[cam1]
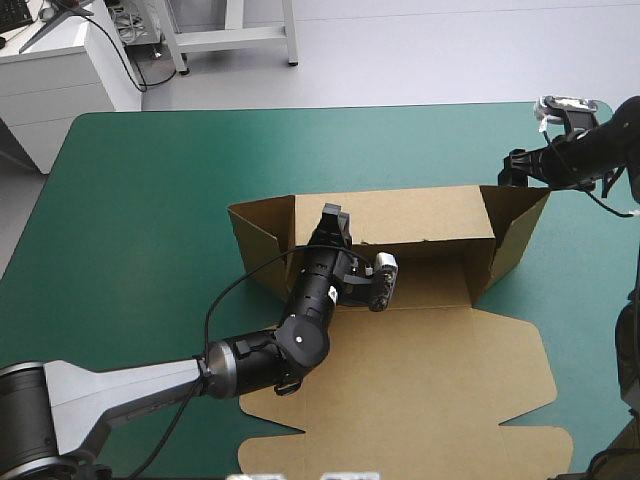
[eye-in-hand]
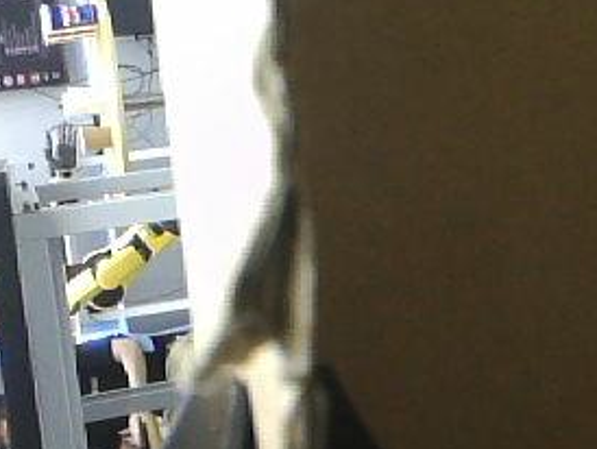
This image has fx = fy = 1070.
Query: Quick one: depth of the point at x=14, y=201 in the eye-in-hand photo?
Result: 5.5 ft
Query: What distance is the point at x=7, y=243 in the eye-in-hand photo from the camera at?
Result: 5.4 ft
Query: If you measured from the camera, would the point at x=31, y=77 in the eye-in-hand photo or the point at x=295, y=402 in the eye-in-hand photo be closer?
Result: the point at x=295, y=402 in the eye-in-hand photo
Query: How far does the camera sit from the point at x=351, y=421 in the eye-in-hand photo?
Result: 0.3 ft
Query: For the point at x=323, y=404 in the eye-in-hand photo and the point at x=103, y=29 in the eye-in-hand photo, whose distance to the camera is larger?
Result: the point at x=103, y=29 in the eye-in-hand photo
